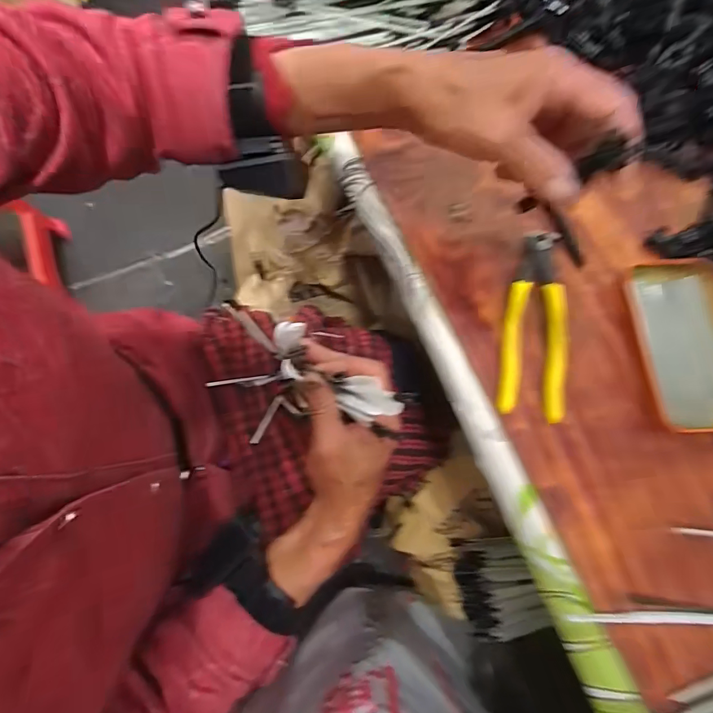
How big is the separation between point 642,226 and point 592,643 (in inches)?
14.10

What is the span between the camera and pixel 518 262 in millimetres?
370

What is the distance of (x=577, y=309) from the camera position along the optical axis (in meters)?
0.36

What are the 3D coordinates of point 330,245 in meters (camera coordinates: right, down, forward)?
(-0.044, -0.189, 0.701)

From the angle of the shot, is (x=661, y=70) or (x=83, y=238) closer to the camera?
(x=661, y=70)

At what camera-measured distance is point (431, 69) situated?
0.24 m

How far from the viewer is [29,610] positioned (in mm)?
177

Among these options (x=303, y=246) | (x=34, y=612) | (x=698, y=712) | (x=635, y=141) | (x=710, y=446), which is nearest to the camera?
(x=34, y=612)

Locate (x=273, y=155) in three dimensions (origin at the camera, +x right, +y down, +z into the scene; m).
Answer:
(-0.061, -0.148, 0.303)

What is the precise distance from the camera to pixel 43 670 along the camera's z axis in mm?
178

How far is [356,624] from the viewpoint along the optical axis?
67.0 centimetres

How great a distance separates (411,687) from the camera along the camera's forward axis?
21.60 inches

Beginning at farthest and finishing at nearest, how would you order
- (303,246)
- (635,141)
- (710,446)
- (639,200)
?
1. (303,246)
2. (639,200)
3. (710,446)
4. (635,141)

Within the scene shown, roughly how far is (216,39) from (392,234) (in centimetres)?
20.2

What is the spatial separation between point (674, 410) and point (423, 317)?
0.21m

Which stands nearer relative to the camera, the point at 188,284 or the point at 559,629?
the point at 559,629

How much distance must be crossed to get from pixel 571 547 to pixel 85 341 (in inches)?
13.94

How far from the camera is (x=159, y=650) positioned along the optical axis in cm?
30.8

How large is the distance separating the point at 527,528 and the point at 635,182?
34.3 cm

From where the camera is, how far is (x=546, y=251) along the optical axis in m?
0.36

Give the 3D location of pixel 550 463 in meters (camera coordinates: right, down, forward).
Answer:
(0.152, 0.084, 0.321)

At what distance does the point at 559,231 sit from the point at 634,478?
0.705ft

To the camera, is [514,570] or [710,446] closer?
[710,446]
